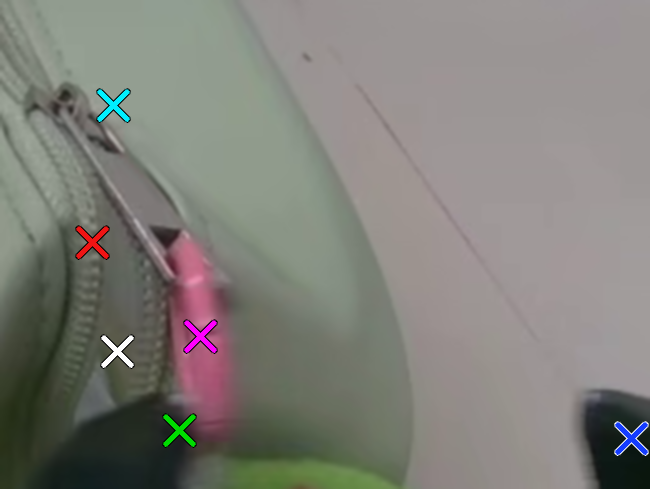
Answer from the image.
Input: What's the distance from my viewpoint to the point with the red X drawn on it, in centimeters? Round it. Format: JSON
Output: {"value_cm": 10}
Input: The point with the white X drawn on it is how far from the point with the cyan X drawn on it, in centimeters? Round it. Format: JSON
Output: {"value_cm": 3}
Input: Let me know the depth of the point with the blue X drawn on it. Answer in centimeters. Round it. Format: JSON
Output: {"value_cm": 9}
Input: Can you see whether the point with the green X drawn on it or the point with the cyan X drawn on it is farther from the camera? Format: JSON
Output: {"value": "point with the cyan X drawn on it"}
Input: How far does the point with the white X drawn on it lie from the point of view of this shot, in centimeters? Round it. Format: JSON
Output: {"value_cm": 10}
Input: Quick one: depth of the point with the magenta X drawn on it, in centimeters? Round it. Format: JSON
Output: {"value_cm": 10}
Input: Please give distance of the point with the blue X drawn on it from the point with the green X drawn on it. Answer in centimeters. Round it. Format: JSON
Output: {"value_cm": 4}
